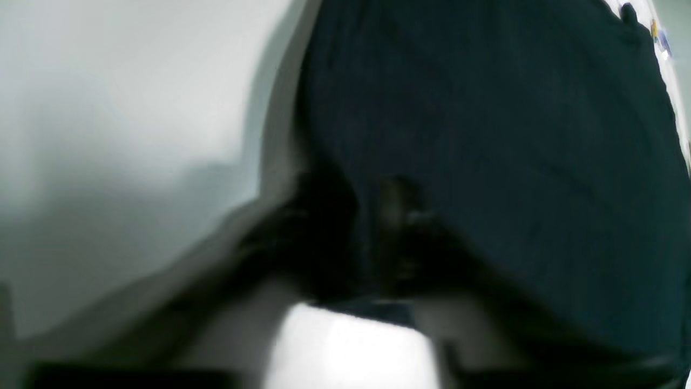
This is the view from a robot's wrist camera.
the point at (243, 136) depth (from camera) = 11.8cm
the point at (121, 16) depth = 10.2cm
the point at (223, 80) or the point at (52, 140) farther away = the point at (223, 80)
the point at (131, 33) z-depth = 10.1cm
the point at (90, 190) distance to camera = 9.2cm
